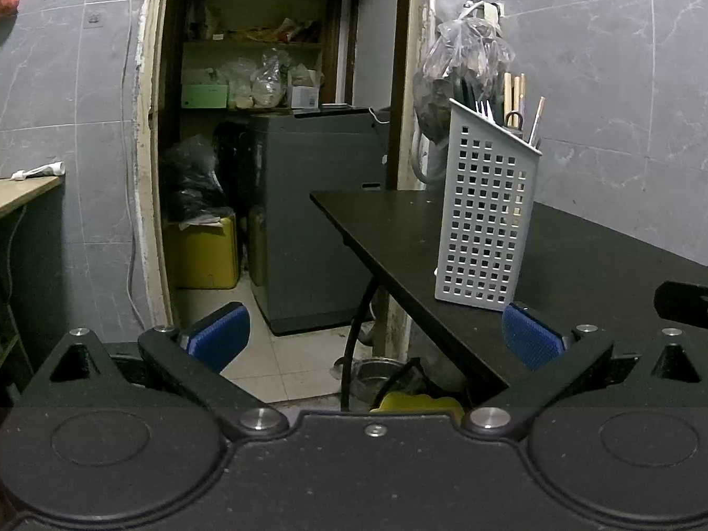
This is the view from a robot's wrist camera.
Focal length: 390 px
- the utensil basket at pixel [484, 211] camera distance (inches): 12.4
- depth at the black table at pixel [608, 263] (inches): 18.3
- camera depth of the open doorway at pixel [287, 60] (inches): 83.4
- the utensil basket at pixel [484, 211] width (real) (inches): 3.0
